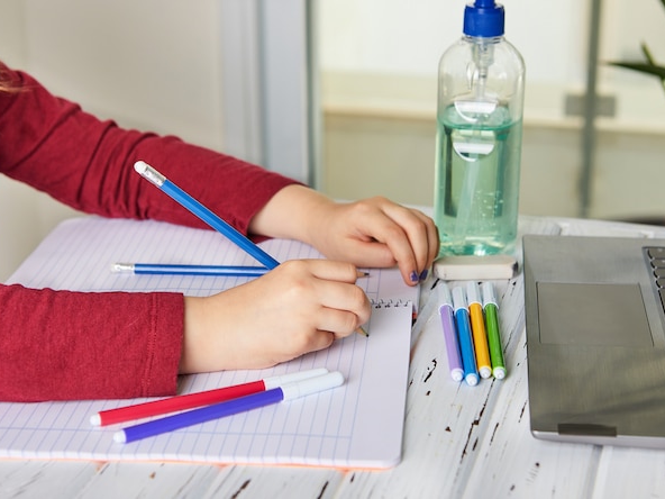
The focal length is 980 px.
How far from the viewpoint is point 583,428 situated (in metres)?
0.64

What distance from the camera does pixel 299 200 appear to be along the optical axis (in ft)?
3.08

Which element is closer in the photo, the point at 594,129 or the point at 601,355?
the point at 601,355

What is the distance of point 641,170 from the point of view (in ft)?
6.04

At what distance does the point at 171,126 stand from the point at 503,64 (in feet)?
3.13

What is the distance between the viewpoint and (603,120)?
1809 millimetres

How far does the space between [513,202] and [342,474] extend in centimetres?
39

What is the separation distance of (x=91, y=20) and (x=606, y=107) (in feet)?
3.03

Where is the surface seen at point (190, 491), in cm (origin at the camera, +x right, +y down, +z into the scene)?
(-9, 15, 60)

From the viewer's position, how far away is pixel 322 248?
91 centimetres

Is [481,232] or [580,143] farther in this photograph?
[580,143]

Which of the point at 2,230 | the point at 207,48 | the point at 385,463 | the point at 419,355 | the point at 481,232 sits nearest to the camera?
the point at 385,463

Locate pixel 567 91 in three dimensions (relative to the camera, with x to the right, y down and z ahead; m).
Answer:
(0.43, -0.29, 1.79)

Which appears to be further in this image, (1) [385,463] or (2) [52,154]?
(2) [52,154]

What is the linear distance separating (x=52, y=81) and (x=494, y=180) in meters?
0.83

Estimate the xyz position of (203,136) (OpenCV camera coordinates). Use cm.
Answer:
(-23, -21, 179)

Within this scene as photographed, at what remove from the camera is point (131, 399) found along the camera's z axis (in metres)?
0.69

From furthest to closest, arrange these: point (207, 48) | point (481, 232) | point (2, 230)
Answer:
point (207, 48) > point (2, 230) > point (481, 232)

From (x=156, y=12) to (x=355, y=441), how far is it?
3.81ft

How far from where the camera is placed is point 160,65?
1671 millimetres

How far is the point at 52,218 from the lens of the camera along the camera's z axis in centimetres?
156

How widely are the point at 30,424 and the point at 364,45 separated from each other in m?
1.29

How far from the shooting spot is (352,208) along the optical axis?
2.92 feet
